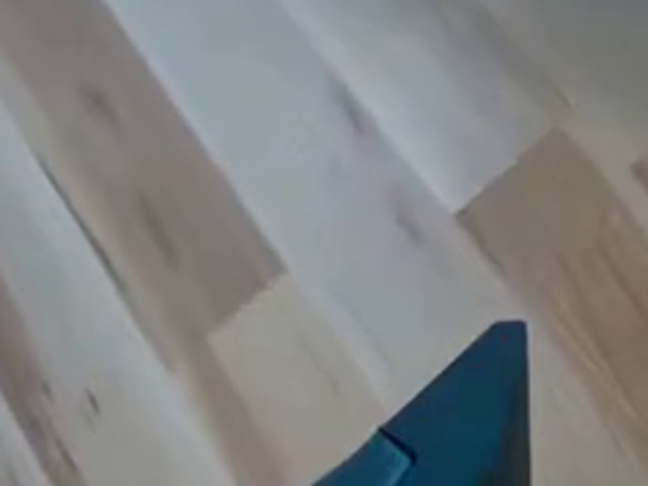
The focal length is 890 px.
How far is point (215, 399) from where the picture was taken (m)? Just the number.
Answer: 0.258
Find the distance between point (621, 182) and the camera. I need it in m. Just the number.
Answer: 0.222
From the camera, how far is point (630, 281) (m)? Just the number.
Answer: 0.216
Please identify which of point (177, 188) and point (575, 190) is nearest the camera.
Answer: point (575, 190)
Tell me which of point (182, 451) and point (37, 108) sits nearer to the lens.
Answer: point (182, 451)
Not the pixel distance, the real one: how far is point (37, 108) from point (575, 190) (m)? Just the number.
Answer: 0.172
